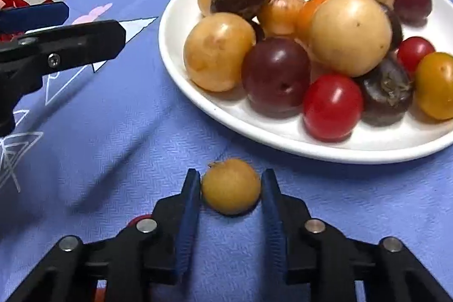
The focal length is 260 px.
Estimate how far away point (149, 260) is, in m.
0.067
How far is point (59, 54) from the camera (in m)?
0.080
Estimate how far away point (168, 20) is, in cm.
17.8
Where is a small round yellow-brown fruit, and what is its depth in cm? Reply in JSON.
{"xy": [230, 186], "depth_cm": 11.4}
